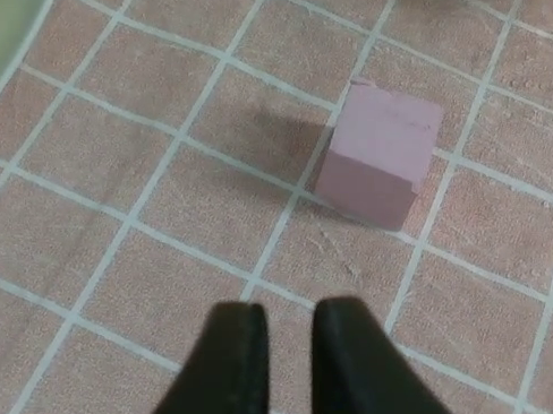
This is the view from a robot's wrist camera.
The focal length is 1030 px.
Q1. how wide would u say the pink-purple cube at [385, 135] is
[inches] Tell me briefly.
A1. 1.3 in, roughly.

Q2. What depth does the camera see the pink-purple cube at [385, 135] at, in inches? Tell me briefly.
A2. Depth: 14.1 in.

